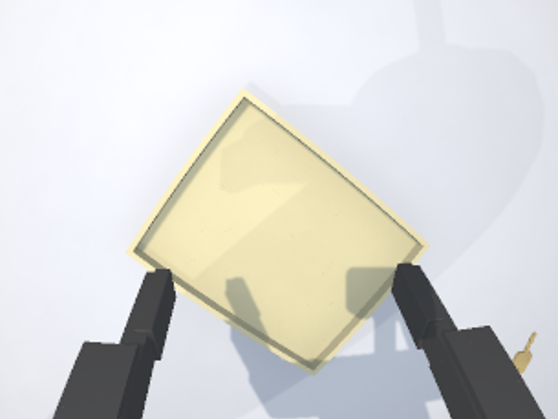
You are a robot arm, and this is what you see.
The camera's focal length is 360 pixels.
**Question:** Which has the larger distance to the camera, point (24, 344) or the key near (524, 355)?
(A) point (24, 344)
(B) the key near (524, 355)
**Answer:** B

**Question:** Which has the larger distance to the camera, the tray near (277, 236) or point (396, 408)?
(A) the tray near (277, 236)
(B) point (396, 408)
**Answer:** B

**Question:** How far off is point (487, 33) from whoever took this picture?
(A) 204 mm
(B) 322 mm
(C) 82 mm
(D) 129 mm
**Answer:** A

**Question:** For this image, determine the depth of point (324, 174).
(A) 212 mm
(B) 114 mm
**Answer:** A

**Question:** So how far away from us is point (385, 328) in this picture?
(A) 470 mm
(B) 239 mm
**Answer:** B

**Question:** Is point (483, 204) more than 400 mm from where the picture was taken?
(A) Yes
(B) No
**Answer:** B

**Question:** I need the actual distance from point (385, 328) to the key near (524, 355), not the on-screen one.
(A) 345 mm
(B) 160 mm
(C) 74 mm
**Answer:** B

